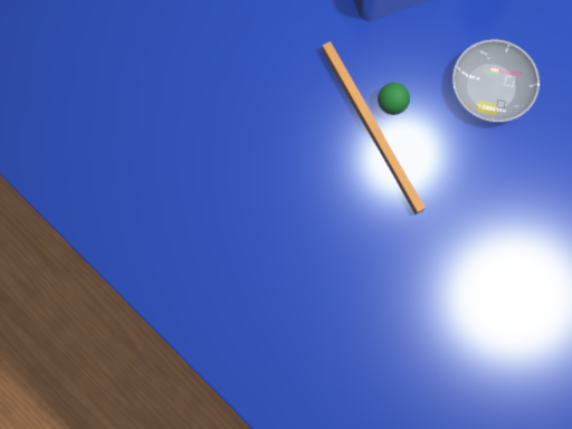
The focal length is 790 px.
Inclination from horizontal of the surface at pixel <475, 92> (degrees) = 1
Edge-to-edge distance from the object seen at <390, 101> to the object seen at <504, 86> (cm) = 5
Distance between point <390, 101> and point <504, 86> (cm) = 15
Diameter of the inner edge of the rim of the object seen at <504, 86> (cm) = 10
